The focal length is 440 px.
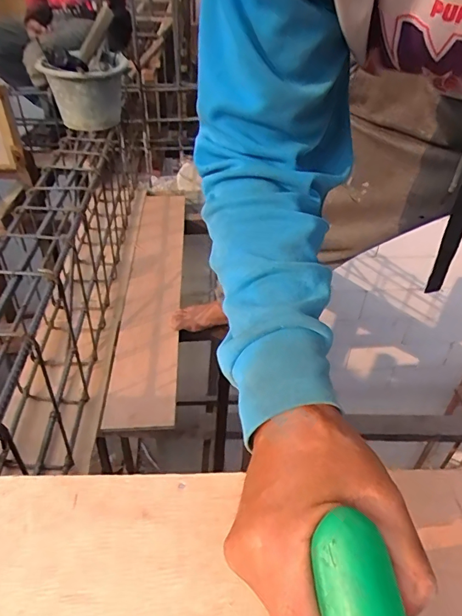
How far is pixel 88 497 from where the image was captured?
34.3cm

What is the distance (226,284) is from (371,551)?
187mm

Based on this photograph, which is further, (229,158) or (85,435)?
(85,435)

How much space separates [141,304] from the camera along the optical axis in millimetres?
1229

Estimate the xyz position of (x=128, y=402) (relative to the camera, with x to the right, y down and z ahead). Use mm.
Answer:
(-224, 206, 956)

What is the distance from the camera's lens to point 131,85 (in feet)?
5.348

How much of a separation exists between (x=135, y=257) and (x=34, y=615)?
3.884 feet

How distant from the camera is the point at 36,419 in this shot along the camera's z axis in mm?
956

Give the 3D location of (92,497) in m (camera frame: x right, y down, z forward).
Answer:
(-0.109, 0.149, 0.344)

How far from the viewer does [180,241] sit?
1.518 metres

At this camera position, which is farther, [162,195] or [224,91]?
[162,195]

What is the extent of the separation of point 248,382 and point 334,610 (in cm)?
12.6

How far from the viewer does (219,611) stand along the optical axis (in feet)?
0.944

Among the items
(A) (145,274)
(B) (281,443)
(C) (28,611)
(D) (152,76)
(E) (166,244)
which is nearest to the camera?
(B) (281,443)

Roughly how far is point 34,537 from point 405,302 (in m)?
2.174

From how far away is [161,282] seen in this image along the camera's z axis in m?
1.305

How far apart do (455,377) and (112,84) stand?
2.315 meters

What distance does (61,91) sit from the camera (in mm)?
1221

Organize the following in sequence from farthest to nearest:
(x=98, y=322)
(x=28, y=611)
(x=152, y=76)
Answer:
(x=152, y=76) > (x=98, y=322) > (x=28, y=611)

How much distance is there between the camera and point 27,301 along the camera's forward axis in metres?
1.000

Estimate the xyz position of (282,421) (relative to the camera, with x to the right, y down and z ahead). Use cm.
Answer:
(2.7, 6.0, 23.0)

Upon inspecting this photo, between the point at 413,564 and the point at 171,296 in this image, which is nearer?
the point at 413,564

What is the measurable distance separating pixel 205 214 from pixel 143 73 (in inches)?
63.25
